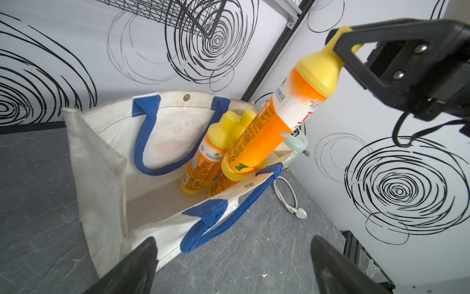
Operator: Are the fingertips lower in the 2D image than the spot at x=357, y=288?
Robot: No
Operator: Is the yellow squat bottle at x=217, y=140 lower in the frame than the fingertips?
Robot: No
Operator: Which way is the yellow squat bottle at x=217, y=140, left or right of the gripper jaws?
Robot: Left
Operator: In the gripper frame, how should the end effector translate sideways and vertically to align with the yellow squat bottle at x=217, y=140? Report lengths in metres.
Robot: Left by 0.028 meters, down by 0.034 meters
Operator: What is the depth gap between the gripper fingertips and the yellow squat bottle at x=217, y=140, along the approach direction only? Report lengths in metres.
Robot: 0.211 meters
